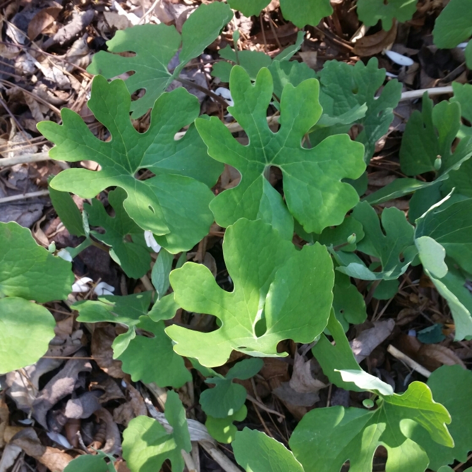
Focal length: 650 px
Depth reading at the thin stick at (408, 361)? Reply in plain English. 41.4 centimeters, roughly.
Which is closer: the spot at pixel (309, 378), the spot at pixel (178, 285)? Reply in plain English. The spot at pixel (178, 285), by the look of it.
Straight-line distance, the thin stick at (408, 361) to the spot at pixel (309, 378)? Reply in plain English. 6.6 centimeters or so.
Tell me how far into the scene the spot at pixel (163, 372) sits, measured from the camera. Reply in plain English. I'd say 39.2 centimeters.
How far does the spot at pixel (384, 292) lie from the point of view of this shot? Reply in plain English. Maybe 40.6 centimeters.
Estimate the true distance between the spot at pixel (178, 285) and the spot at pixel (163, 372). Reply in plain English. My estimate is 8.6 centimeters.
